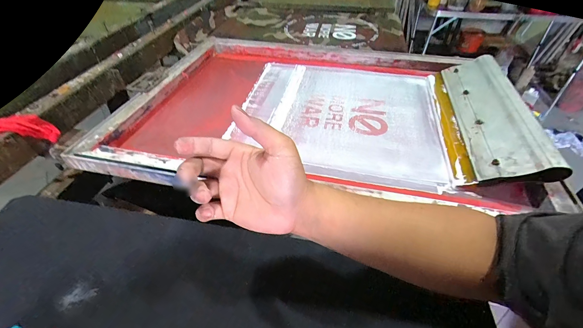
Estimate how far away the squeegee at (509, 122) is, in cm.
47.2
